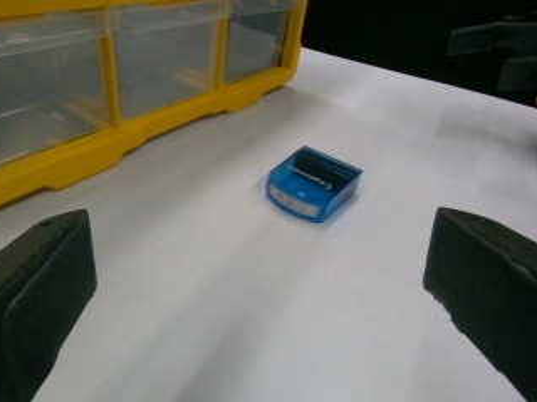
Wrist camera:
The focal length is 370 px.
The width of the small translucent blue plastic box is 0.06 m.
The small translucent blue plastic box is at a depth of 0.26 m.
